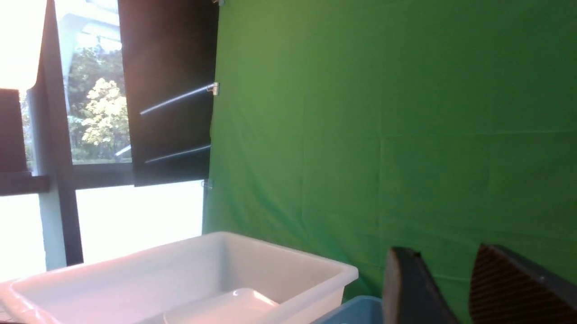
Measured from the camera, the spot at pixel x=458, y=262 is 69 cm away.
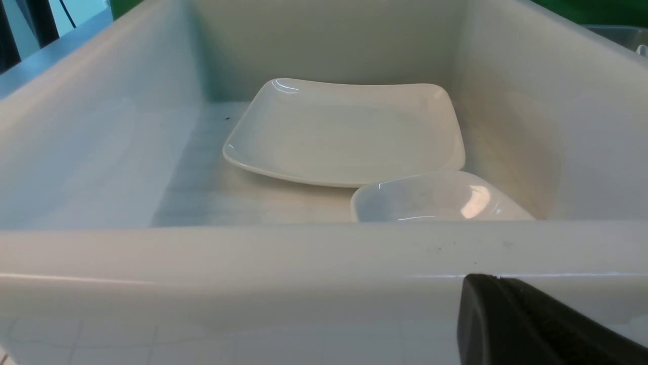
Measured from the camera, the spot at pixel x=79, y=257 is 15 cm away.
